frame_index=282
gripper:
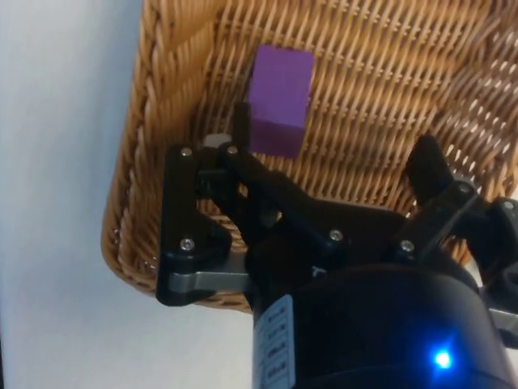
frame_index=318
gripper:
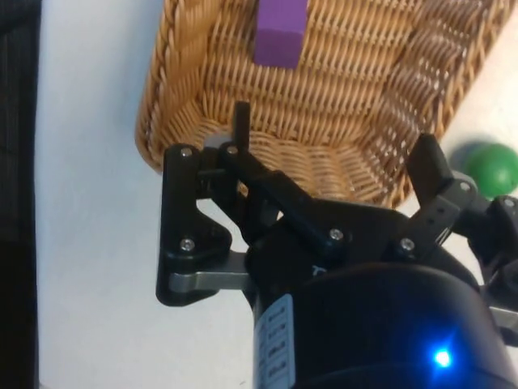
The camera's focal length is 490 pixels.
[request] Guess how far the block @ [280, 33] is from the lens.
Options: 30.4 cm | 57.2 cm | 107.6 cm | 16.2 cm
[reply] 30.4 cm
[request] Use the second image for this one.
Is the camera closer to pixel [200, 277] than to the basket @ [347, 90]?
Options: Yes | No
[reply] Yes
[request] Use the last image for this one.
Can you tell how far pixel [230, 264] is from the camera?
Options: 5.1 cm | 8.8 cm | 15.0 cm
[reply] 15.0 cm
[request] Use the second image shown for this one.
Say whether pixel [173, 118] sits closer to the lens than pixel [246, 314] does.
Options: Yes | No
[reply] Yes
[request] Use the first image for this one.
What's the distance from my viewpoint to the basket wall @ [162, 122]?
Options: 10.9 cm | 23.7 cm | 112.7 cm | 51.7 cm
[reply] 23.7 cm
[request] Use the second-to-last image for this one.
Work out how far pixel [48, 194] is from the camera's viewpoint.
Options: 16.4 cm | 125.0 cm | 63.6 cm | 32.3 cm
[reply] 32.3 cm
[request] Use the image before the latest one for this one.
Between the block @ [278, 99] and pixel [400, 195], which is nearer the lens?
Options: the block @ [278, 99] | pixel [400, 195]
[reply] the block @ [278, 99]
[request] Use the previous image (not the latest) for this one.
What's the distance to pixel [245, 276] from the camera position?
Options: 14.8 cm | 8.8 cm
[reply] 14.8 cm
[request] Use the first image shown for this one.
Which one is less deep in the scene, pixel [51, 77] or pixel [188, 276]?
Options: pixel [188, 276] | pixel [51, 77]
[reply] pixel [188, 276]
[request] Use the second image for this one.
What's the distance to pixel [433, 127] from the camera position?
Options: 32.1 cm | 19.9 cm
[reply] 32.1 cm
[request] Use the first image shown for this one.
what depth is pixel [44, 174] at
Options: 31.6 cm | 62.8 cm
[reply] 31.6 cm
